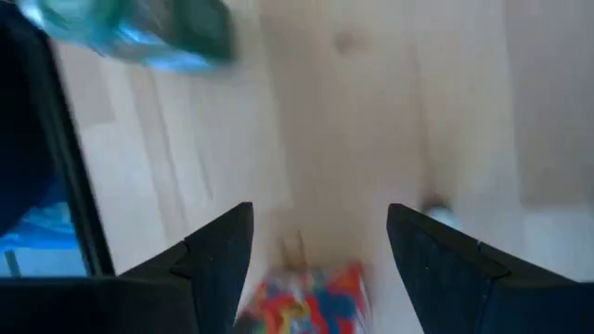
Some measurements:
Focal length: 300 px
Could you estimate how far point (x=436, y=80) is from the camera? 18.1 centimetres
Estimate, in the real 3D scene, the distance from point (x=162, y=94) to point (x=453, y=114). 20.7 centimetres
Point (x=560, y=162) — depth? 17.1 centimetres
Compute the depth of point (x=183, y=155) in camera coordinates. 23.7 centimetres
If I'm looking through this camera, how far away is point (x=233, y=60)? 20.6 centimetres
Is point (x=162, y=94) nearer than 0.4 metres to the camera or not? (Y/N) Y
